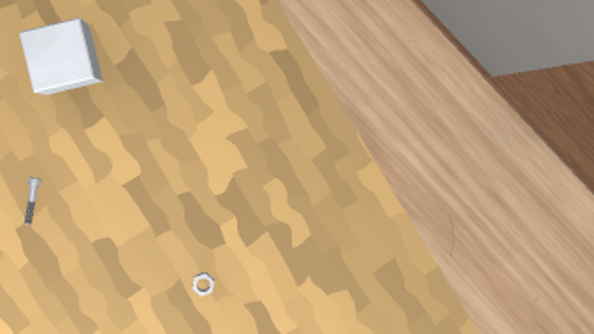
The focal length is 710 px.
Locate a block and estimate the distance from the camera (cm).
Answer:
(60, 57), 40.3 cm

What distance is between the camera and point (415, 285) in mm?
478

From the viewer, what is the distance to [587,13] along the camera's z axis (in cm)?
90.9

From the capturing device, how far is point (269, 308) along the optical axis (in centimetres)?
46.6

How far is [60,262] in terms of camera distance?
0.447 metres

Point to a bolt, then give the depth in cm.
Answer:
(32, 197), 43.6 cm

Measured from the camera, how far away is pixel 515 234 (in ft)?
1.598

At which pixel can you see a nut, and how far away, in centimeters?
(208, 289), 45.5 centimeters

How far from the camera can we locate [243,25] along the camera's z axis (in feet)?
1.485

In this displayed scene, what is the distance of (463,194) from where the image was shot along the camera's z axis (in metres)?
0.481

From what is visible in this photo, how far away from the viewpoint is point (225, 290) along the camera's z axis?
462 millimetres
